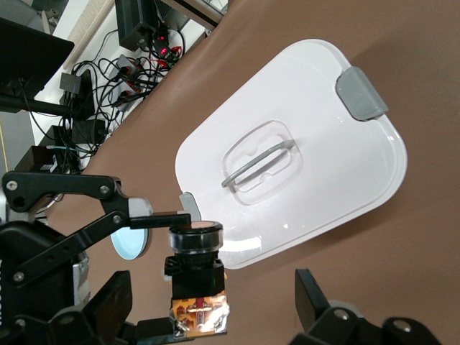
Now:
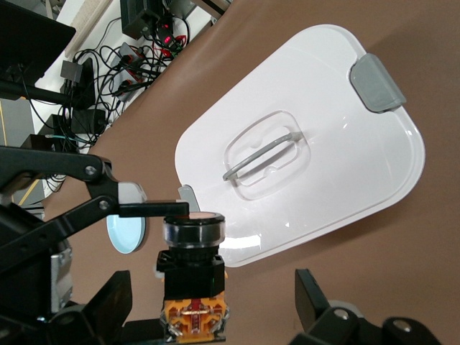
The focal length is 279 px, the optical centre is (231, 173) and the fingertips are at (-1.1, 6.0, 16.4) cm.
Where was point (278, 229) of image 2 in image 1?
[276, 231]
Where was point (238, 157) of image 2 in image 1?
[235, 165]
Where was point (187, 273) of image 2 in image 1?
[191, 275]
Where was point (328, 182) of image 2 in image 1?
[321, 185]
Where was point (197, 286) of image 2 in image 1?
[200, 287]
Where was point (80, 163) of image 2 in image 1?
[95, 184]
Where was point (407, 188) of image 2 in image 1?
[393, 189]
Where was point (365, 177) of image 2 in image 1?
[354, 181]
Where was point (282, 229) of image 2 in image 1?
[280, 231]
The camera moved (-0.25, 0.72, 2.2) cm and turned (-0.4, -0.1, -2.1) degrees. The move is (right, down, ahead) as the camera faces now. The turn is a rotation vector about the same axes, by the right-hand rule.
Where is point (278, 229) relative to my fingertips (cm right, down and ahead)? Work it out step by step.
Match in image 1: (276, 231)
Lens distortion: small
Without the rotation = (276, 231) rotated by (0.4, 0.1, 2.1) degrees = (274, 231)
Shift in x = 274 - 278 = -4 px, too small to triangulate
Estimated depth ~ 36.1 cm
Right of the camera = (x - centre x) * depth / focal length = (278 - 231) * 36.1 / 279 = 6.1 cm
Down from the camera = (y - centre y) * depth / focal length = (229 - 173) * 36.1 / 279 = 7.2 cm
Offset = (right, down, depth) - fingertips = (6.1, 7.2, 36.1) - (-1.1, 6.0, 16.4) = (7.2, 1.2, 19.7) cm
Would the fingertips close on that exact spot? no
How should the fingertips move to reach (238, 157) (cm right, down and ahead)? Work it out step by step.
Match in image 1: (235, 165)
Lens distortion: small
Without the rotation = (235, 165) rotated by (0.4, 0.1, 2.1) degrees = (236, 163)
Shift in y = 163 - 157 = 6 px, too small to triangulate
Estimated depth ~ 40.5 cm
Right of the camera = (x - centre x) * depth / focal length = (238 - 231) * 40.5 / 279 = 1.0 cm
Down from the camera = (y - centre y) * depth / focal length = (157 - 173) * 40.5 / 279 = -2.3 cm
Offset = (right, down, depth) - fingertips = (1.0, -2.3, 40.5) - (-1.1, 6.0, 16.4) = (2.1, -8.3, 24.1) cm
Would the fingertips close on that exact spot? no
